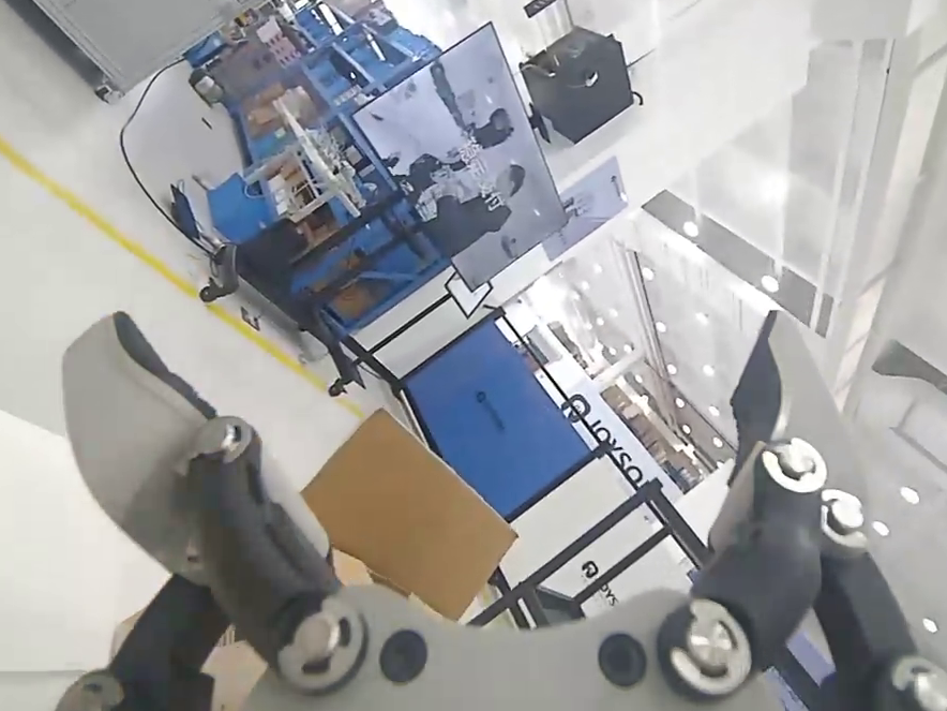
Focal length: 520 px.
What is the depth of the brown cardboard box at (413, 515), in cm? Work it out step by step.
Actual size ≈ 11.8 cm
Opposite edges: (369, 566), (453, 471)
Size in pixels = sqrt((453 - 369)^2 + (566 - 471)^2) = 127 px
Depth = focal length * actual size / size in pixels = 520 * 11.8 / 127 = 48.3 cm
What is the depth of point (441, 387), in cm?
419.4
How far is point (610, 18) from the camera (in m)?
10.390
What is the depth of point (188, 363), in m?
1.887
